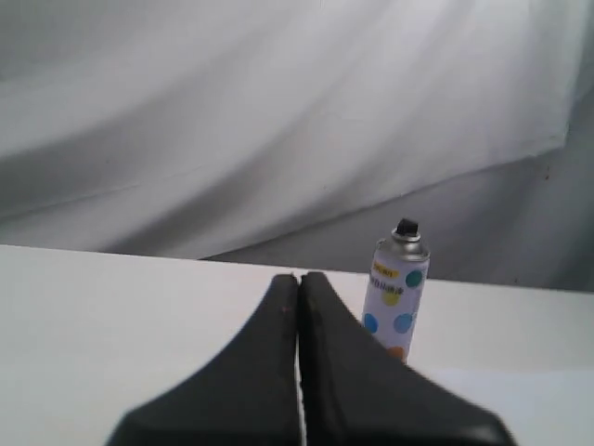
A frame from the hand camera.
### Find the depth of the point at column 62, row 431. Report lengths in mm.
375

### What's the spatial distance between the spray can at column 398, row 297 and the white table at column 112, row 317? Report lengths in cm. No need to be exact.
33

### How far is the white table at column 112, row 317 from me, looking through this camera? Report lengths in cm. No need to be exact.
54

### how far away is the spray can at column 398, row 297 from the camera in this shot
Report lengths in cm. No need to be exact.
49

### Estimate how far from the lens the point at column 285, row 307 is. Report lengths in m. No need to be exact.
0.10

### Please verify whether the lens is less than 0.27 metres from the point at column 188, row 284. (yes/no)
no

